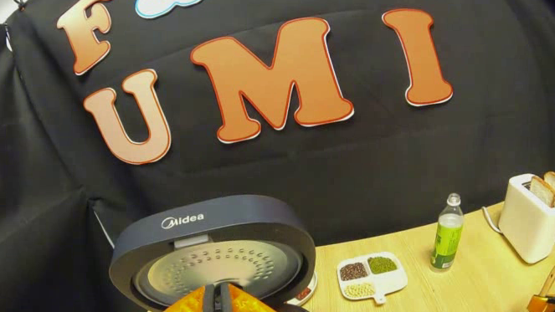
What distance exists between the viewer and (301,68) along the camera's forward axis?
61.7 cm

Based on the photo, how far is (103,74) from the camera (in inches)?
27.04

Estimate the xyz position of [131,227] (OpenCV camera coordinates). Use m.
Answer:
(-0.134, 0.077, 0.214)

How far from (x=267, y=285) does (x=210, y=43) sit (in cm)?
62.3

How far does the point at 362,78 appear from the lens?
2.045 feet

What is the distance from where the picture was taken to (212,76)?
0.646 m

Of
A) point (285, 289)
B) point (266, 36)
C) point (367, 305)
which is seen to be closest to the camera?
point (285, 289)

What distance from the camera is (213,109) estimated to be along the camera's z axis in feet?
2.244

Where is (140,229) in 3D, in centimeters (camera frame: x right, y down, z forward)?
(-12.0, 7.5, 20.6)

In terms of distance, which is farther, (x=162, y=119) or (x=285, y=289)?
(x=162, y=119)

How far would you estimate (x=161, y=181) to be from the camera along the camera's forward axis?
80.1cm

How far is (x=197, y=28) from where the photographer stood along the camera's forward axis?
0.617 meters

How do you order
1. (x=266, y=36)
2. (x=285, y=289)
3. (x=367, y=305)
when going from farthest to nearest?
1. (x=266, y=36)
2. (x=367, y=305)
3. (x=285, y=289)

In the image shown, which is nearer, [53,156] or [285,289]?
[285,289]

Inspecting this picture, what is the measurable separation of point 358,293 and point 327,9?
74.3 centimetres

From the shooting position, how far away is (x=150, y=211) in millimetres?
895

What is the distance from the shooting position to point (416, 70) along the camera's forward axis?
601 millimetres

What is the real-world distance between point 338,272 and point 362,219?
218mm

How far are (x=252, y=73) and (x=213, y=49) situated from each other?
4.84 inches

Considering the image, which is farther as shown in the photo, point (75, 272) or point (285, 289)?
point (75, 272)

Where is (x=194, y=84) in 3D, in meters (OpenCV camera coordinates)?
(-0.211, -0.222, 0.665)

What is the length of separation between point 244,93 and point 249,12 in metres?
0.244

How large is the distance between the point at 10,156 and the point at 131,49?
57.8cm
